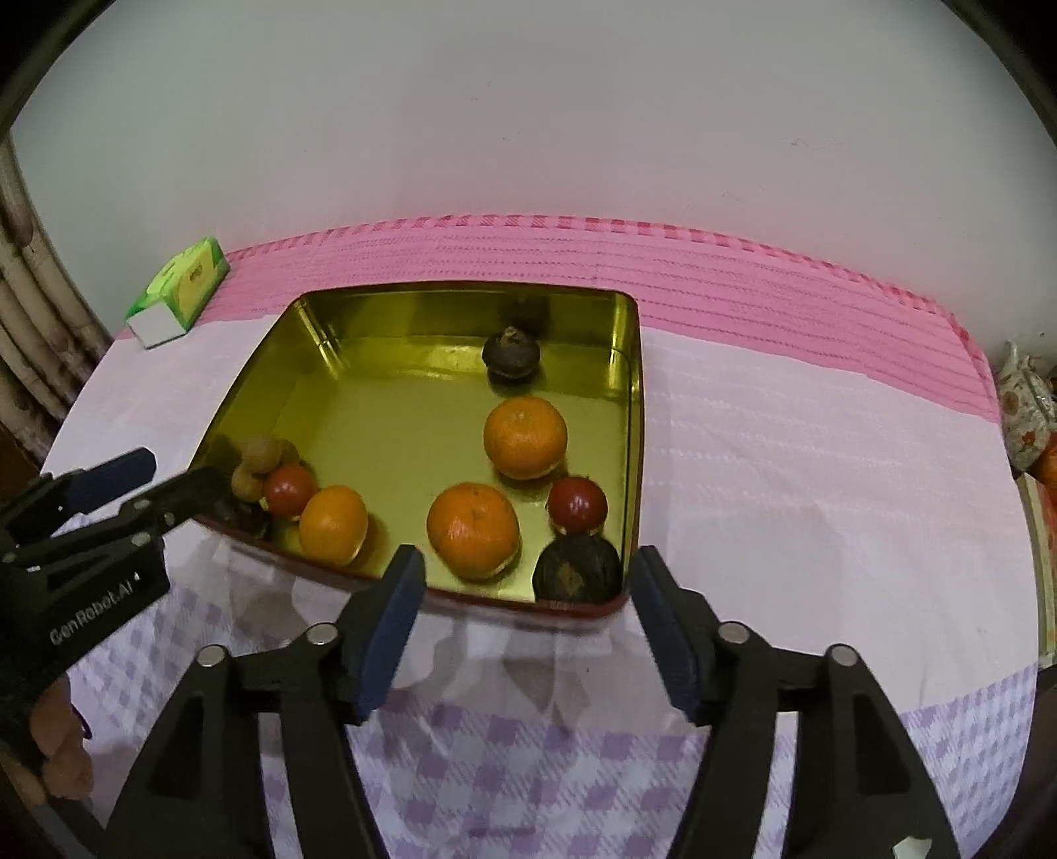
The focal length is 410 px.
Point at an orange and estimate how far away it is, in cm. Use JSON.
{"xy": [526, 437], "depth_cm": 19.4}
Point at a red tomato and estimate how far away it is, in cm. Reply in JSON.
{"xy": [291, 487], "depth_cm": 19.4}
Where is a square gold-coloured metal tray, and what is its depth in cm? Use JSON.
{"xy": [376, 380], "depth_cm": 26.3}
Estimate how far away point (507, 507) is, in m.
0.178
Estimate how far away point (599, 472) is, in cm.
21.3
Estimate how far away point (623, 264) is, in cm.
31.5
